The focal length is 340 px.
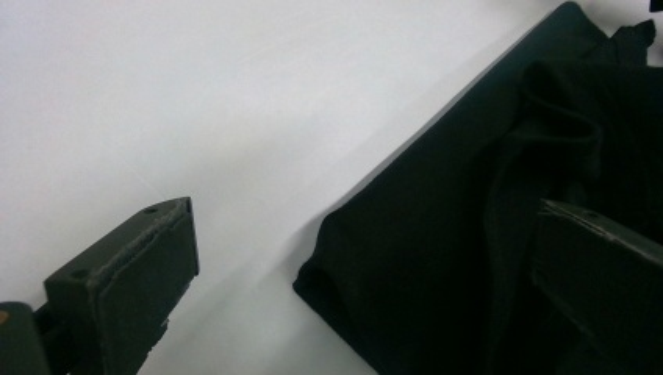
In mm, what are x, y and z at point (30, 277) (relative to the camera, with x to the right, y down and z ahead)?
(-92, 28, 103)

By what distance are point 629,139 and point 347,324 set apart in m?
0.140

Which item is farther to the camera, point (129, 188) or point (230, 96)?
point (230, 96)

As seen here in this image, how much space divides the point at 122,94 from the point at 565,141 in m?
0.188

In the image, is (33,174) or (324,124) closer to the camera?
(33,174)

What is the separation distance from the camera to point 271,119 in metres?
0.161

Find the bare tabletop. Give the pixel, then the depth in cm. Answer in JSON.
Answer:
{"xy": [194, 100], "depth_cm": 15.5}

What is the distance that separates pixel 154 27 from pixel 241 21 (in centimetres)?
4.7

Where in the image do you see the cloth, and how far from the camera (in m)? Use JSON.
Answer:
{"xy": [437, 258], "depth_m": 0.135}

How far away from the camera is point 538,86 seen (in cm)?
16.9

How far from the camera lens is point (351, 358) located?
114 millimetres

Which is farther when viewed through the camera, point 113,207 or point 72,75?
point 72,75

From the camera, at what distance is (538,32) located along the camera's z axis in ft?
0.901

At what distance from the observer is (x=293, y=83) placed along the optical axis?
0.178 metres

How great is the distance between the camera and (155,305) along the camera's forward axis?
72mm

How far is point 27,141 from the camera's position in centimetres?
12.5

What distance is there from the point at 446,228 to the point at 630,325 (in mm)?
79

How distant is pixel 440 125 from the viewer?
6.82 inches

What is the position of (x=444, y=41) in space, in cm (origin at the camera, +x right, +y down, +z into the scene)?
(8.2, -10.4, 24.1)
